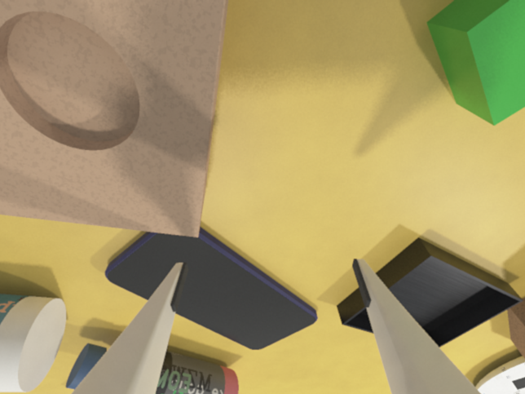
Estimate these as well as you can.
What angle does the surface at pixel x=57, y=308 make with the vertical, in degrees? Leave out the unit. 0
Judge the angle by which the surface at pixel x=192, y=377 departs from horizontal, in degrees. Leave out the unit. 88
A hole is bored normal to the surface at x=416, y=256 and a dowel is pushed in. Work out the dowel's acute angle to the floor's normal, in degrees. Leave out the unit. 90
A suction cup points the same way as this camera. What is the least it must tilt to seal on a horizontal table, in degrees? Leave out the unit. 35
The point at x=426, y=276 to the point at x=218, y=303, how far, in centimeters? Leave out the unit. 15.5
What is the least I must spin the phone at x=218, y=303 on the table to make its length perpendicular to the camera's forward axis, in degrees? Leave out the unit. 50
